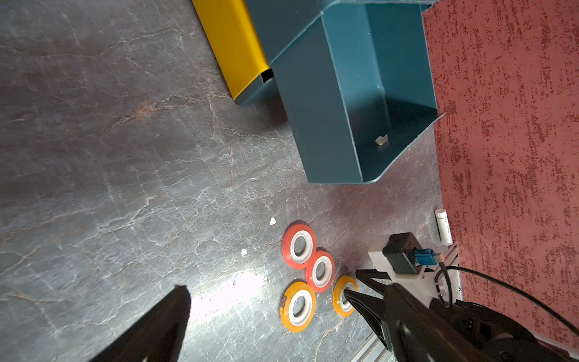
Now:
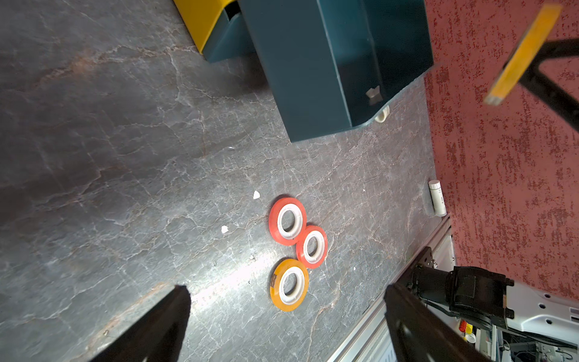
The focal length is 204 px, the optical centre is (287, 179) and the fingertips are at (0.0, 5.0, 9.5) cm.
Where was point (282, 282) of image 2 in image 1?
[291, 304]
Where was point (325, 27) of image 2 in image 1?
[342, 95]
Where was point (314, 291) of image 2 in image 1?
[320, 314]
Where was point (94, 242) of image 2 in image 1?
[139, 260]
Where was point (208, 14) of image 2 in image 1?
[246, 75]
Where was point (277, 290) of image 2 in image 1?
[287, 311]
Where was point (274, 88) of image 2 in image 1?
[295, 134]
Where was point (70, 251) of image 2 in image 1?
[120, 267]
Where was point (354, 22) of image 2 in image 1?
[366, 73]
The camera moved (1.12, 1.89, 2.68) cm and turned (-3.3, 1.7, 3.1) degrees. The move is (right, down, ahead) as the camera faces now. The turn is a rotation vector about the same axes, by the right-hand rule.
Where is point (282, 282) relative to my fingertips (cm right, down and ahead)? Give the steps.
In image 1: (291, 304)
Lens distortion: small
Corrected for the turn = (291, 304) rotated by (3.3, -1.7, -3.1) degrees = (291, 288)
Disparity in x = 291 - 282 = 9 px, too small to triangulate
Depth ≈ 23.7 cm
Right of the camera ≈ -0.6 cm
Down from the camera ≈ 11.2 cm
Offset = (right, down, depth) - fingertips = (-0.6, 11.2, 23.7) - (0.0, 5.0, 9.5) = (-0.6, 6.2, 14.2) cm
Would closing now pinch that exact spot? no
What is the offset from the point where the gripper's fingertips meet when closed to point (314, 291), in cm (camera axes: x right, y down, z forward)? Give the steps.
In image 1: (320, 314)
Lens distortion: small
Corrected for the turn = (320, 314) rotated by (3.3, -1.7, -3.1) degrees = (319, 295)
Disparity in x = 319 - 314 = 5 px, too small to triangulate
Depth ≈ 27.7 cm
Right of the camera ≈ 3.7 cm
Down from the camera ≈ 14.2 cm
Offset = (right, down, depth) - fingertips = (3.7, 14.2, 27.7) - (0.0, 5.0, 9.5) = (3.7, 9.2, 18.2) cm
Would closing now pinch that exact spot? no
